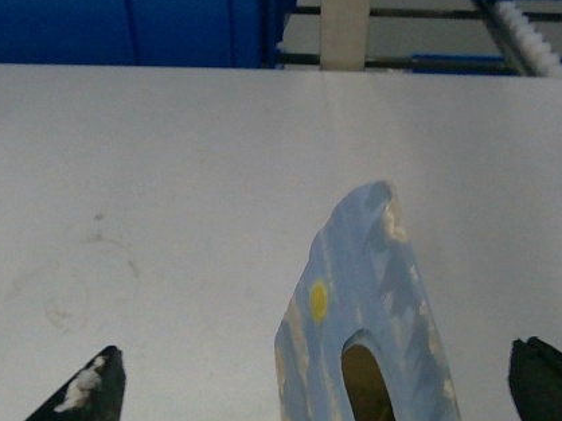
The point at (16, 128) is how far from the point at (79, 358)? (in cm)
Roughly 22.2 cm.
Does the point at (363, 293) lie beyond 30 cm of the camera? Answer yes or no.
no
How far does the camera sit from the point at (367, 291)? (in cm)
Around 13.0 cm.
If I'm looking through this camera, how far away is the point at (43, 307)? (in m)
I'd estimate 0.302 m.
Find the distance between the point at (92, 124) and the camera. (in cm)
Somewhere near 41.8 cm.
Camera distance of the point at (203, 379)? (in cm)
I'd say 26.7 cm.
